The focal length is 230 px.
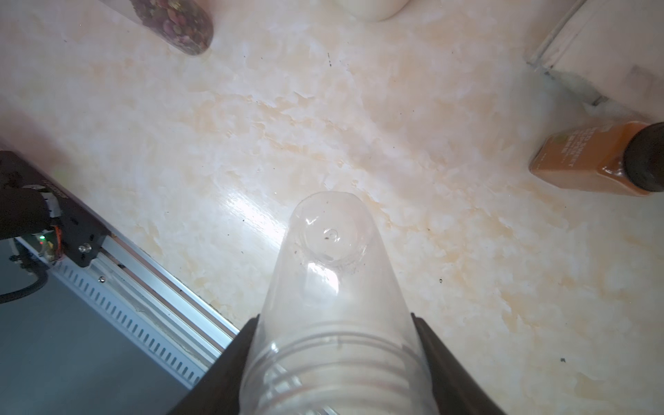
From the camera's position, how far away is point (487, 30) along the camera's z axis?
245mm

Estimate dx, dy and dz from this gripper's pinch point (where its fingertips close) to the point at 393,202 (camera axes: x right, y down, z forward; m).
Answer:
(0.071, -0.049, 0.184)

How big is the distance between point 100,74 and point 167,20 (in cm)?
16.8

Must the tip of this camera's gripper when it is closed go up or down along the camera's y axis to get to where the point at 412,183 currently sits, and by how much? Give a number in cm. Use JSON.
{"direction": "up", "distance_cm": 6.9}

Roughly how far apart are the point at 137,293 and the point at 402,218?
1.317 ft

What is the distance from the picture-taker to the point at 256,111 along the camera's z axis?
292 mm

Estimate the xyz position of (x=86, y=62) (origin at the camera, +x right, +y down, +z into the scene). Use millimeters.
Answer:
(-342, -177, 320)

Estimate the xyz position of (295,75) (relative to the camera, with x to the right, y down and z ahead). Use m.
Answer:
(-0.047, -0.140, 0.280)

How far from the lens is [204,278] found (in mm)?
330

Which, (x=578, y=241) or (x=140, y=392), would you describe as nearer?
(x=578, y=241)

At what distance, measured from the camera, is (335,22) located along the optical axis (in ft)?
0.876

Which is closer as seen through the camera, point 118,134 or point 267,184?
point 267,184

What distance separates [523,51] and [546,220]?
171 millimetres

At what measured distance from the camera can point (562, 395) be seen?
0.901 feet

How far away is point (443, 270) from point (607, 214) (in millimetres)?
175

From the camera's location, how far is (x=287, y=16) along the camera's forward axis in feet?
0.900

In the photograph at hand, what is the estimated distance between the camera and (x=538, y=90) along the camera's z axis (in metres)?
0.244

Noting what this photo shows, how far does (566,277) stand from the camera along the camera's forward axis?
260 millimetres

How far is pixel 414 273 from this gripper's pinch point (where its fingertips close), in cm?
21.6

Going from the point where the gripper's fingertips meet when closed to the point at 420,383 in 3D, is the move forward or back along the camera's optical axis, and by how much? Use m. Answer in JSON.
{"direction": "back", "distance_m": 0.020}

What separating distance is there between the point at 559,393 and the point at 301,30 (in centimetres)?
50.3

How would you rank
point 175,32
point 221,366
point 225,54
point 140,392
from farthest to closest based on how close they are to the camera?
1. point 140,392
2. point 225,54
3. point 175,32
4. point 221,366

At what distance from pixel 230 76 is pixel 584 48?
357mm

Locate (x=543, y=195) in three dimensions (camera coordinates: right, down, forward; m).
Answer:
(0.230, -0.005, 0.255)

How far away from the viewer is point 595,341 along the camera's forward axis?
10.36 inches

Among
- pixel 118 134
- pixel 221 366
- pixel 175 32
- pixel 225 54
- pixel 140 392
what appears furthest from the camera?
pixel 140 392
